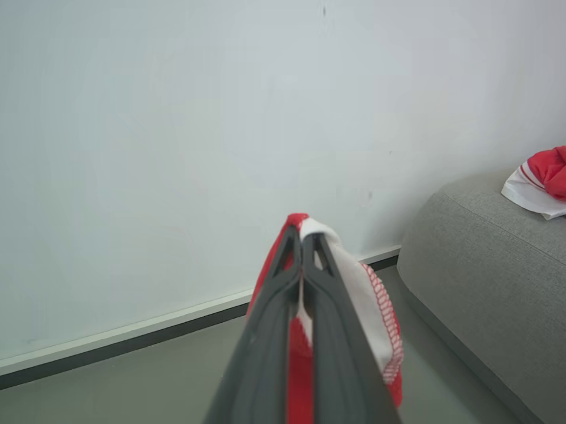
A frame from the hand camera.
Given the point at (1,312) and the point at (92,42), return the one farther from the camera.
the point at (1,312)
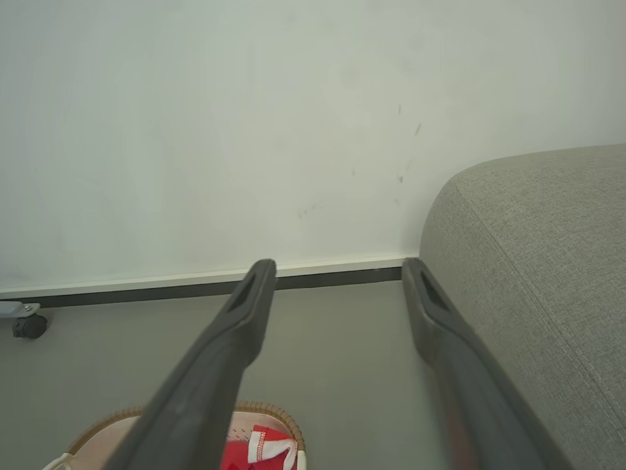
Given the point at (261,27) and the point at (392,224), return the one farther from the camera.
the point at (392,224)
